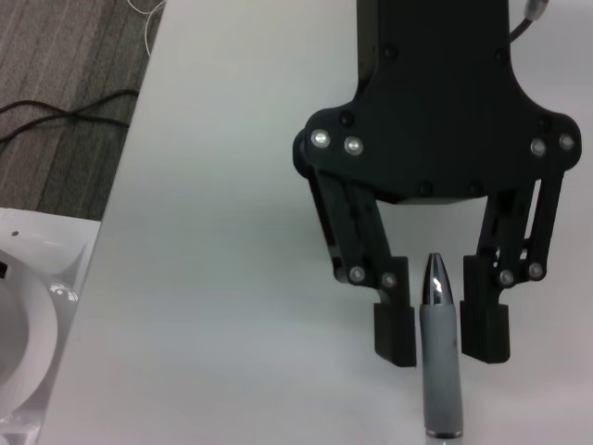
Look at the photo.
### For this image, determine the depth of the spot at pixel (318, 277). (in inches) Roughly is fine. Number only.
10

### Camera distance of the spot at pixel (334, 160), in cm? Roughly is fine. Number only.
15

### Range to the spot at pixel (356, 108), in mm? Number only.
158

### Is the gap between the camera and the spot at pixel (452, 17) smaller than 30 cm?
Yes

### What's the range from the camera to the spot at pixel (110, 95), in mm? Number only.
1178

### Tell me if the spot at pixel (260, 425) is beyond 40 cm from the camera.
No

